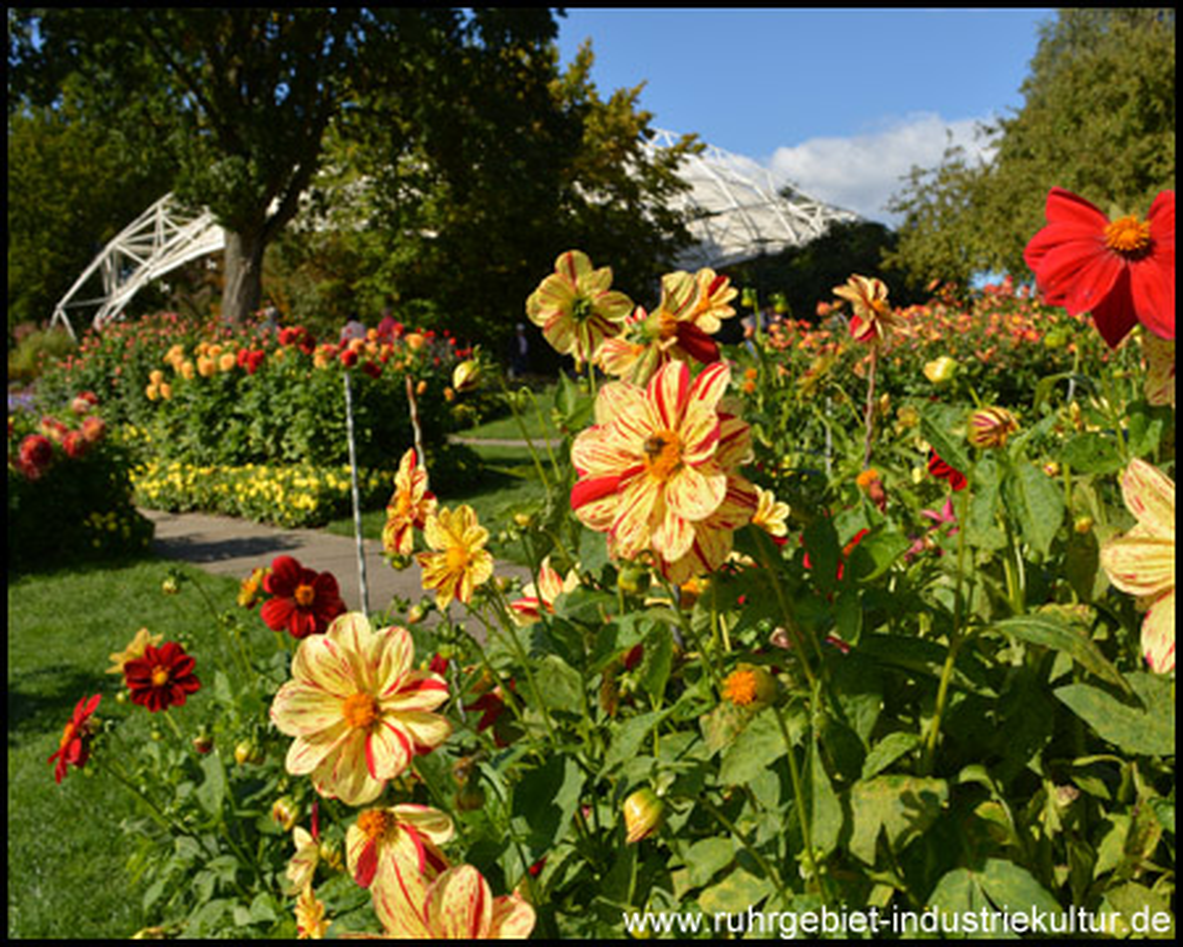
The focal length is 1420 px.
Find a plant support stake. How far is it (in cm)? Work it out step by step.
Location: (356, 495)
Edges: (345, 372), (366, 614)
Size in the image = sqrt((366 - 345)^2 + (614 - 372)^2) = 243 px
Actual size: about 75.0 cm
Depth = focal length * actual size / size in the image = 1420 * 75.0 / 243 = 438.3 cm
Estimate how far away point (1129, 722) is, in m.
2.971
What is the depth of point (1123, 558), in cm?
283.4
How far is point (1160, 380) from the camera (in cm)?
294.2
